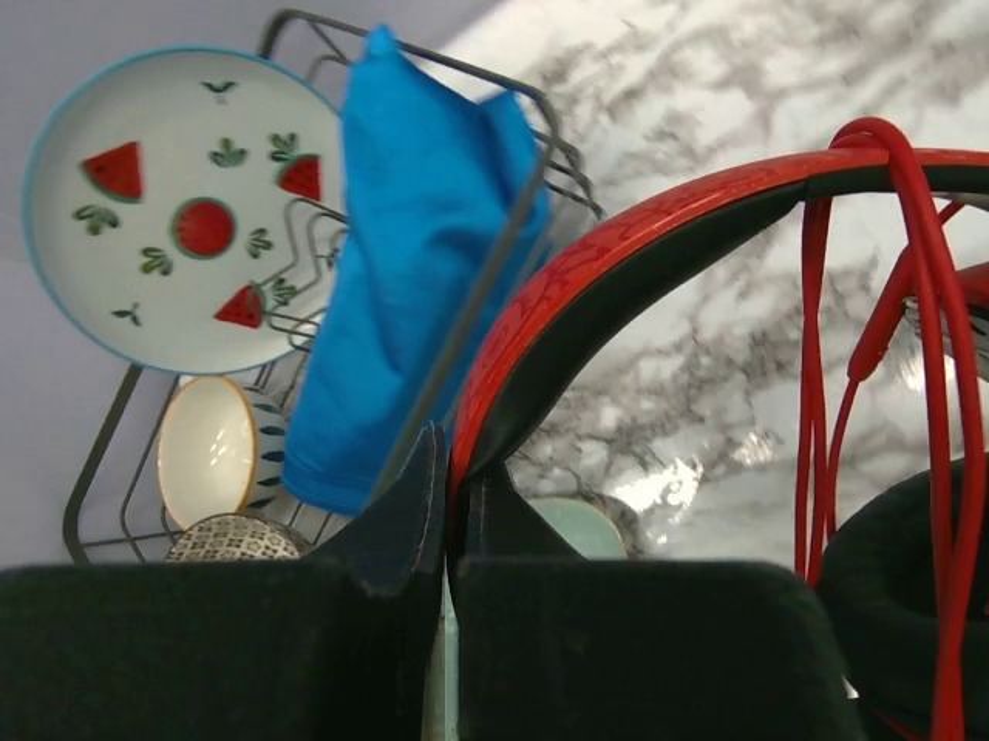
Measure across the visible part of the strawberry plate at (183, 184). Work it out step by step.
Physical size ≈ 19.5 cm
Edges: (179, 50), (186, 373)
Size in pixels = √((186 - 179)² + (373 - 50)²) = 323 px
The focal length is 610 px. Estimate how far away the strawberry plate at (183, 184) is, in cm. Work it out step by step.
Distance = focal length · physical size / size in pixels = 610 · 19.5 / 323 = 36.8 cm
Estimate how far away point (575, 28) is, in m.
0.406
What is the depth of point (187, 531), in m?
0.381
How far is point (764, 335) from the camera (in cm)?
33.2
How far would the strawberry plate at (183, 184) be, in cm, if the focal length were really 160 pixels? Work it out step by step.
Distance = focal length · physical size / size in pixels = 160 · 19.5 / 323 = 9.7 cm
